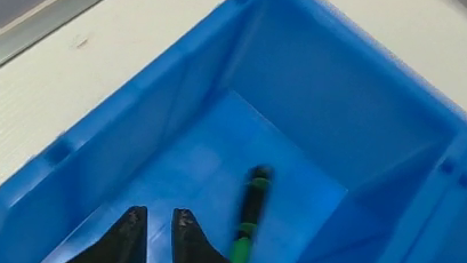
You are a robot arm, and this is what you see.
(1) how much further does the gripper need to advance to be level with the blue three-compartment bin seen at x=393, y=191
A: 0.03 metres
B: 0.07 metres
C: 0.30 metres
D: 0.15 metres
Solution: B
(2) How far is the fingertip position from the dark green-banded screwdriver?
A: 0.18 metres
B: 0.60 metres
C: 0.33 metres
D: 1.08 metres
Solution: A
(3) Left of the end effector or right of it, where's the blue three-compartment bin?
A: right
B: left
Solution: A
